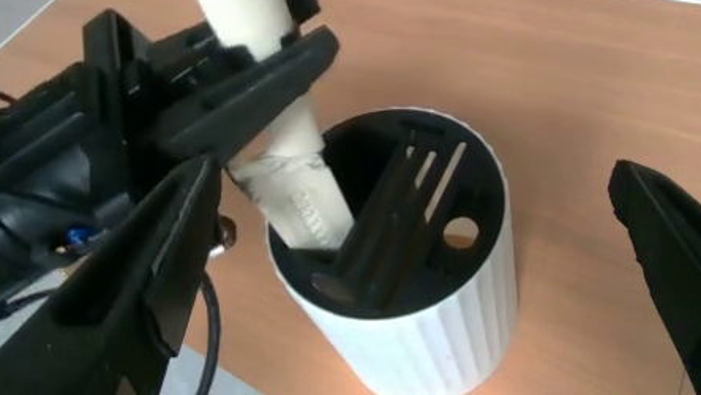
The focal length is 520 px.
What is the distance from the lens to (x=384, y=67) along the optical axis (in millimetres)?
688

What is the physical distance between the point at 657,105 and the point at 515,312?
29.3cm

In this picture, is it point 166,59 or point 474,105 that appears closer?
point 166,59

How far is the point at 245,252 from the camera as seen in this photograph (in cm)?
57.2

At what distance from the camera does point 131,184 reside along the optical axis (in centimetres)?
22.3

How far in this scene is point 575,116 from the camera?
556mm

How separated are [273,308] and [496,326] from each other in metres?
0.239

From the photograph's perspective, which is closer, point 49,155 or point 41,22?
point 49,155

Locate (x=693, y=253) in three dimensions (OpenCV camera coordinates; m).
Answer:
(0.066, 0.011, 0.095)

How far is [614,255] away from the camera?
461 millimetres

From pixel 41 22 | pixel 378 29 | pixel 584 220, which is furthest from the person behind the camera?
pixel 41 22

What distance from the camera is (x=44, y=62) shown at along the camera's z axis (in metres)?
0.972

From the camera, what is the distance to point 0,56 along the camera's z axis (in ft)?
3.100

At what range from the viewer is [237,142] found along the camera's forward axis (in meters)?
0.245

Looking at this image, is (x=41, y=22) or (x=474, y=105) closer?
(x=474, y=105)

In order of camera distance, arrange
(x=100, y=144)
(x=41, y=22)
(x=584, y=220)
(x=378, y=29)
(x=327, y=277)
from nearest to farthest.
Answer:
(x=100, y=144), (x=327, y=277), (x=584, y=220), (x=378, y=29), (x=41, y=22)

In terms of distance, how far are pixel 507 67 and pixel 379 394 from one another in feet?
1.355

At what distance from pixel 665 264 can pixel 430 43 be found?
2.028 feet

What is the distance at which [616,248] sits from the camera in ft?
1.520

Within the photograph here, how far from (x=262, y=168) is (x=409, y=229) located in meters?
0.094

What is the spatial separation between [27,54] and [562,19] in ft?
3.034

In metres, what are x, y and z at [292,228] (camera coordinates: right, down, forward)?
(-0.035, 0.018, 0.315)

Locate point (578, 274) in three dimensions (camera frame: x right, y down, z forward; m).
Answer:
(0.208, 0.070, 0.462)
